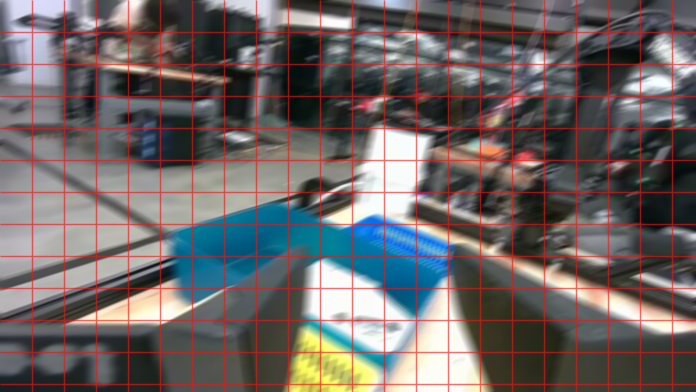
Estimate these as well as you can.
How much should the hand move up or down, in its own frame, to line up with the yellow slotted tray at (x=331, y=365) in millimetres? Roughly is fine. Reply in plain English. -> From the hand camera's perspective, the yellow slotted tray at (x=331, y=365) is offset from the gripper centerline by 157mm down.
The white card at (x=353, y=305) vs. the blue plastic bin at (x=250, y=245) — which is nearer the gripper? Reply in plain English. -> Of the two candidates, the white card at (x=353, y=305) and the blue plastic bin at (x=250, y=245), the one nearest the TCP is the white card.
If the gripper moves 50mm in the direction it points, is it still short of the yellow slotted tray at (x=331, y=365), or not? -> yes
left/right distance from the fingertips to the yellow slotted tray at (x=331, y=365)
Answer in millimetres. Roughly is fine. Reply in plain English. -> Measured sideways from the fingers, the position of the yellow slotted tray at (x=331, y=365) is 25mm left.
